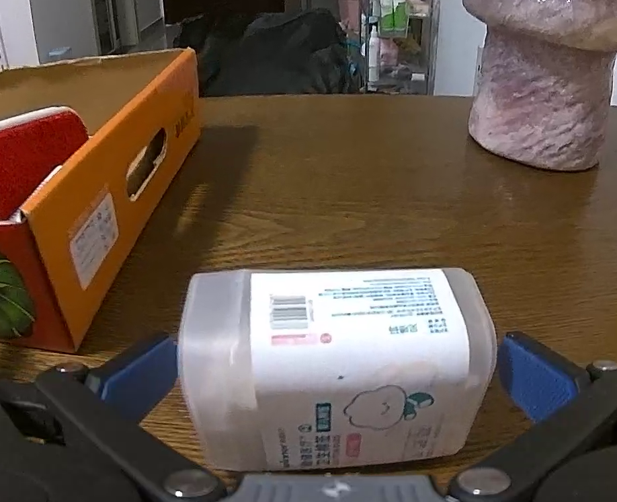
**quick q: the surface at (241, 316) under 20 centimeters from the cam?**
yes

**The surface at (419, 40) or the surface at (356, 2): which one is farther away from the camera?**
the surface at (356, 2)

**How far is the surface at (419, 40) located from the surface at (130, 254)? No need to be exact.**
175 centimeters

